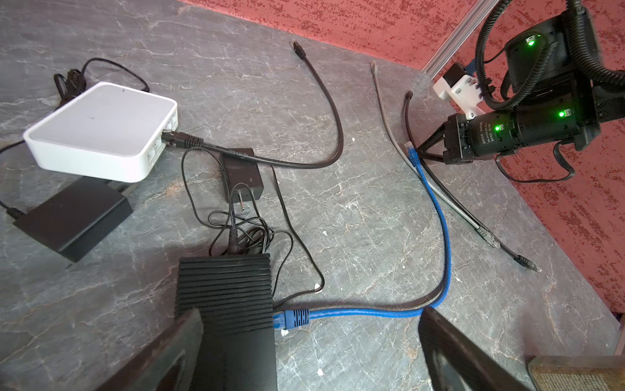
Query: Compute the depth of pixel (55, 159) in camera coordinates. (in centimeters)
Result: 15.4 centimeters.
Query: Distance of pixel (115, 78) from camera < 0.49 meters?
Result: Yes.
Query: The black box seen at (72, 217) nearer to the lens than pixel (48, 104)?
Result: Yes.
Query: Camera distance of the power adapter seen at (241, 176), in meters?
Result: 0.223 meters.
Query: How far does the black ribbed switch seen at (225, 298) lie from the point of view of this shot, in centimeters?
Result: 15.9 centimeters.
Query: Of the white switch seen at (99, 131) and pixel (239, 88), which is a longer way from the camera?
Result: Pixel (239, 88).
